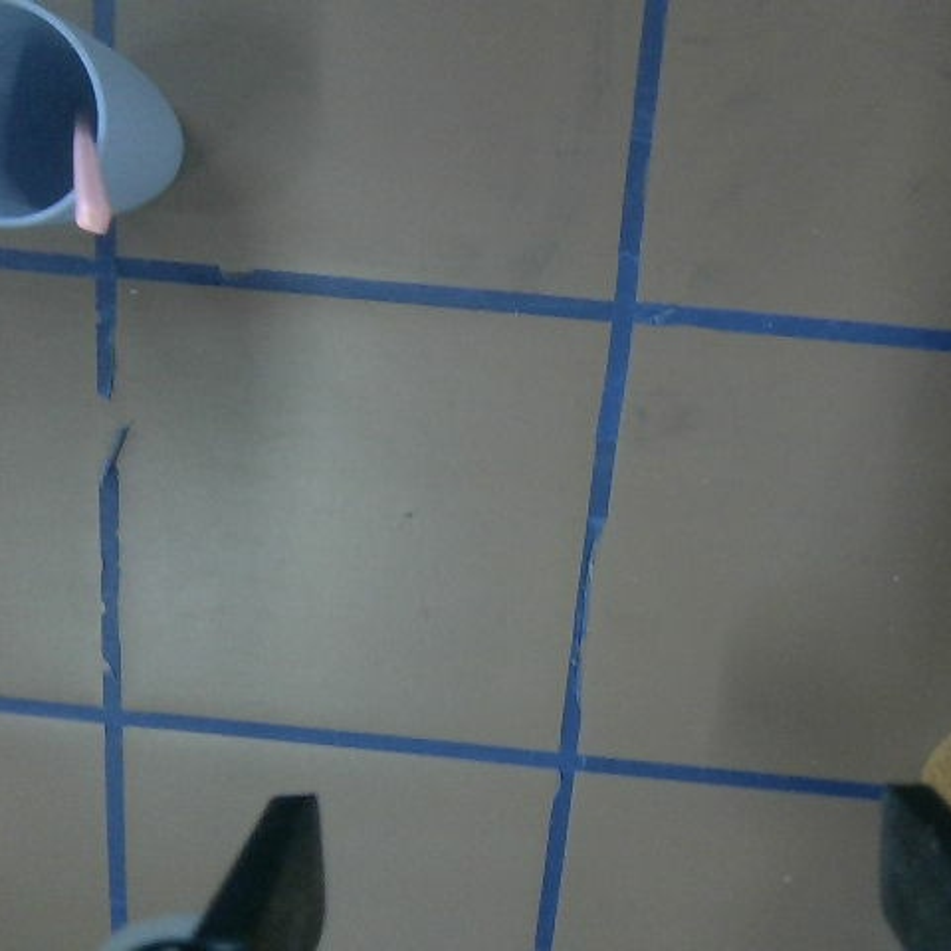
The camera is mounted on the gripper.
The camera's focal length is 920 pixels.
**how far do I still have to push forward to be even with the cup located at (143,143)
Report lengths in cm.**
22.2 centimetres or so.

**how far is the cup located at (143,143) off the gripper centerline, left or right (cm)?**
About 16.4 centimetres to the left.

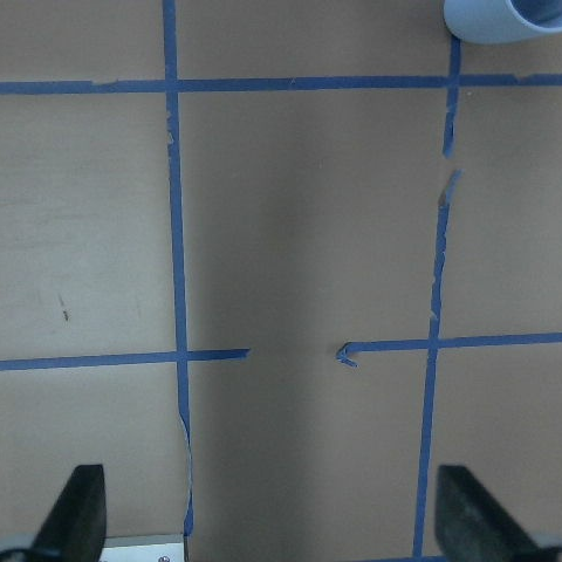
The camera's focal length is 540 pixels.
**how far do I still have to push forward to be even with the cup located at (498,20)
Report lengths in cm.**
24.4 centimetres or so.

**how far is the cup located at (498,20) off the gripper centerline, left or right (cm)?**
About 17.7 centimetres to the right.

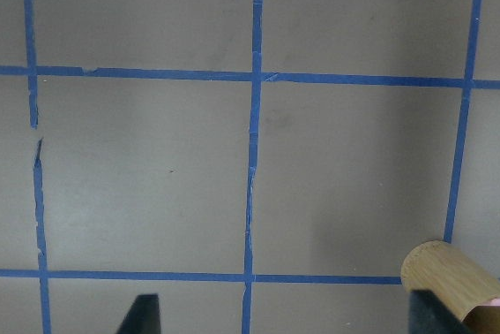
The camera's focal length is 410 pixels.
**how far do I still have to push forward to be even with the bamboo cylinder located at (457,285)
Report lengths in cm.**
23.3 centimetres or so.

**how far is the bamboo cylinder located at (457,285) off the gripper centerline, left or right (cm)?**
About 18.9 centimetres to the right.

